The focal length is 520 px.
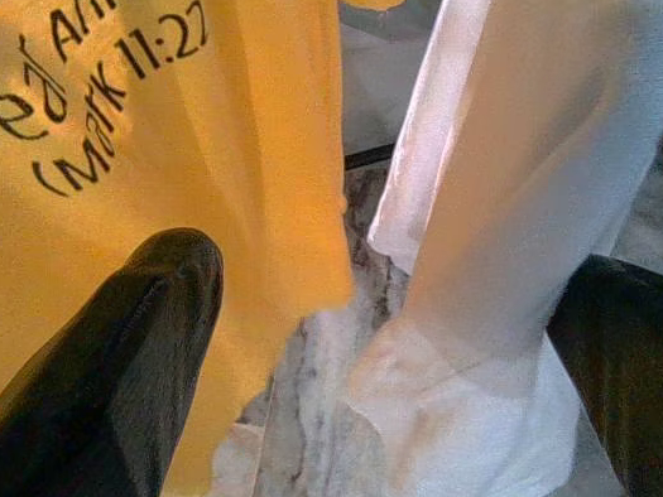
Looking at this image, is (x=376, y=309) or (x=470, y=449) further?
(x=376, y=309)

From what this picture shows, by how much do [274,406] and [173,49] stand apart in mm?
600

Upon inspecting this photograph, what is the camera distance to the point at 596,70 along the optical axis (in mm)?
71

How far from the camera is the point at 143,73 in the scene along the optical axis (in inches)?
9.73

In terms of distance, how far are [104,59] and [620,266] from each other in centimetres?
22.6

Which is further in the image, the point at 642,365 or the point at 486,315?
the point at 486,315

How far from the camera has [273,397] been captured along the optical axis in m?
0.76

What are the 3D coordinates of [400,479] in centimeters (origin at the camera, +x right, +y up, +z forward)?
(1.9, -6.4, 14.2)

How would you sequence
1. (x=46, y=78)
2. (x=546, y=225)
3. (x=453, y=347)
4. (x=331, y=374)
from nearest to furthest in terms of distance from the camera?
(x=546, y=225) < (x=453, y=347) < (x=46, y=78) < (x=331, y=374)

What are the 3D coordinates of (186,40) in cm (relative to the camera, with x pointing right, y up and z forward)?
(-7.3, 10.4, 25.9)

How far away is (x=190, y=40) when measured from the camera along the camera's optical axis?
0.855 feet

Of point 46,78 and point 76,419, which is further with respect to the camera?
point 46,78

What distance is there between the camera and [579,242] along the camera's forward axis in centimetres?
8.0

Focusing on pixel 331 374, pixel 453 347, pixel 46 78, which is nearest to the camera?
pixel 453 347

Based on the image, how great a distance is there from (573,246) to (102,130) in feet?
0.70

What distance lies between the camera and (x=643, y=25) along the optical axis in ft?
0.22

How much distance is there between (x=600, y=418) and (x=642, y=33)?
0.06 meters

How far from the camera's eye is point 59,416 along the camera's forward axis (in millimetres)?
58

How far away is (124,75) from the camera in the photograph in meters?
0.24

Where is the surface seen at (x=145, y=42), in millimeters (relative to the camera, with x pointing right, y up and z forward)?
(-87, 97, 242)

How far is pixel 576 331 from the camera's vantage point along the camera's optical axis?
0.08m

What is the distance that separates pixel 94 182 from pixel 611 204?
0.708 ft

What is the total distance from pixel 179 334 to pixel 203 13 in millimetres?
230
